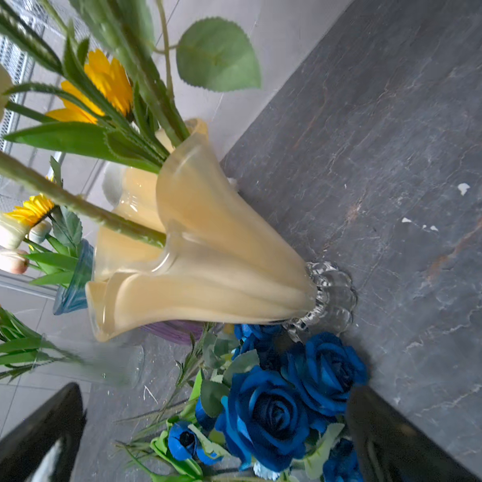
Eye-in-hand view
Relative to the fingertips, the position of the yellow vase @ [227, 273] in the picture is higher.
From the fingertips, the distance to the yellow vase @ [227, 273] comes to 8.8 centimetres.
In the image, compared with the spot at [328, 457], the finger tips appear higher.
